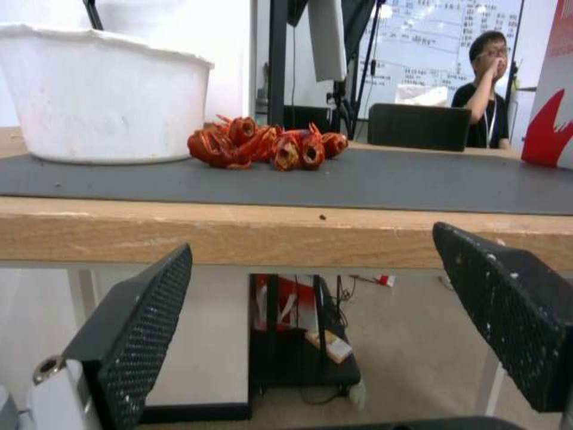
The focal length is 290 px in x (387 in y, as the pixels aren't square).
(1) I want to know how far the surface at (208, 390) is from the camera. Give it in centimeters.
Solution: 99.2
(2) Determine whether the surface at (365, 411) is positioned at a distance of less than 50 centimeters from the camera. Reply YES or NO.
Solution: NO
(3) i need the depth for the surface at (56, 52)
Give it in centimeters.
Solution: 24.6
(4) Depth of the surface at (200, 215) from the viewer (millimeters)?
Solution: 179
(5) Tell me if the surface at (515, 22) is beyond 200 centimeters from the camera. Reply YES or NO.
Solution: YES
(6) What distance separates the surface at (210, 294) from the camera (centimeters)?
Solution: 91.7
